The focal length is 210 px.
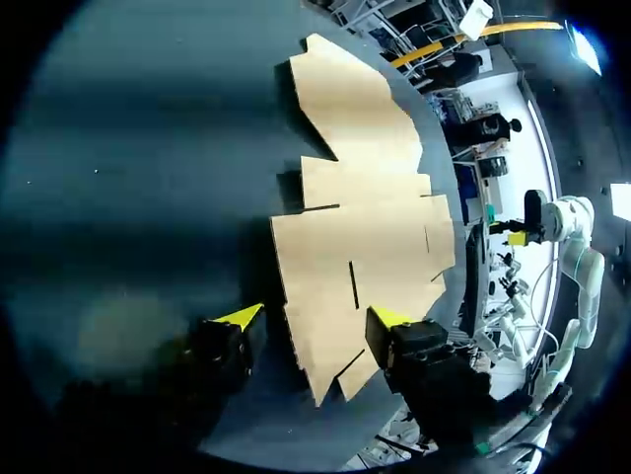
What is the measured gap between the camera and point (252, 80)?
125 mm

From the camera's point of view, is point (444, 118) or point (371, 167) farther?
point (444, 118)

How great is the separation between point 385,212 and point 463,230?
569mm

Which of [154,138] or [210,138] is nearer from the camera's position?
[154,138]

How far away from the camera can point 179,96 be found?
0.293ft

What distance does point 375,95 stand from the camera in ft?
0.78

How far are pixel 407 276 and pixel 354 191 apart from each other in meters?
0.14

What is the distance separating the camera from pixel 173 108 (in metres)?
0.09

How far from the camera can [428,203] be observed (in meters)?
0.31

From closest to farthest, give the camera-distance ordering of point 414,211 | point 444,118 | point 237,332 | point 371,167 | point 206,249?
point 237,332 → point 206,249 → point 371,167 → point 414,211 → point 444,118

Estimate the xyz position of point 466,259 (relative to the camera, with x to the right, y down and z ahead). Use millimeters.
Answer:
(939, 171, 1056)

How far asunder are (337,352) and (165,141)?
19.4 centimetres

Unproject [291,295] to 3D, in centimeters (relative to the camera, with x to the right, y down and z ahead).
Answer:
(-1.6, 3.9, 12.2)

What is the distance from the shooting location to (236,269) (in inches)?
4.39

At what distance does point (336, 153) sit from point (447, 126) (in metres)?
4.27

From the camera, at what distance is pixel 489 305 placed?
2.84 metres

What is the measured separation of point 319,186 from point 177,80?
0.13 m

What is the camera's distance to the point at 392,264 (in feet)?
0.72

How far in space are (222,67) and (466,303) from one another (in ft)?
5.09

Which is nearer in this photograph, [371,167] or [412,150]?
[371,167]

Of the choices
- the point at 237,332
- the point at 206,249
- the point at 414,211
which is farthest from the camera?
the point at 414,211

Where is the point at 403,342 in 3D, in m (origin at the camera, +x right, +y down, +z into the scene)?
(0.033, 0.042, 0.067)

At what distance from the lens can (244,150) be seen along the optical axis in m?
0.12
